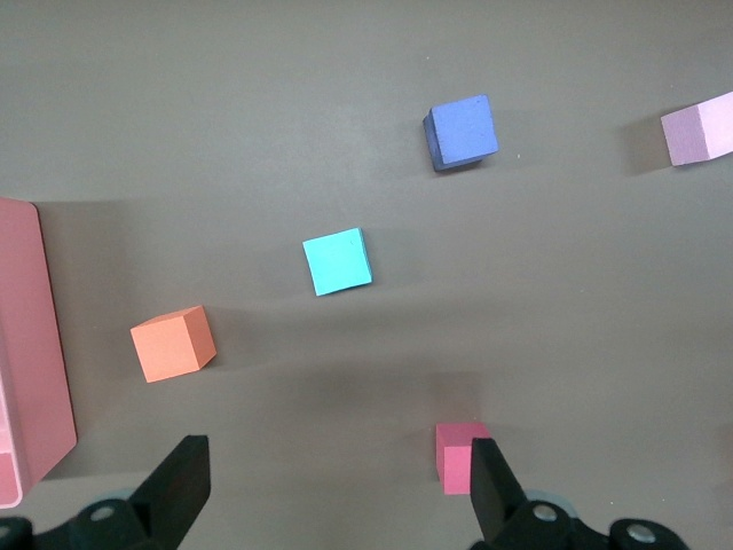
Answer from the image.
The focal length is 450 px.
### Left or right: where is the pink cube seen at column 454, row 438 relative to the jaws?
right

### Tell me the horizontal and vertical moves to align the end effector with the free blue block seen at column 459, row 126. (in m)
0.101 meters right, then 0.193 meters up

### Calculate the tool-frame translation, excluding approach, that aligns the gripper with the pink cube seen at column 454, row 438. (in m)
0.108 meters right, then 0.154 meters down

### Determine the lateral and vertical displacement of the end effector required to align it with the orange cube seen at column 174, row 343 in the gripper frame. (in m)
0.199 meters left, then 0.032 meters down

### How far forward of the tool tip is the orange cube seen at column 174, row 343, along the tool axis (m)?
0.305 meters

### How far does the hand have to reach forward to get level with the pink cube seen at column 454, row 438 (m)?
0.344 meters

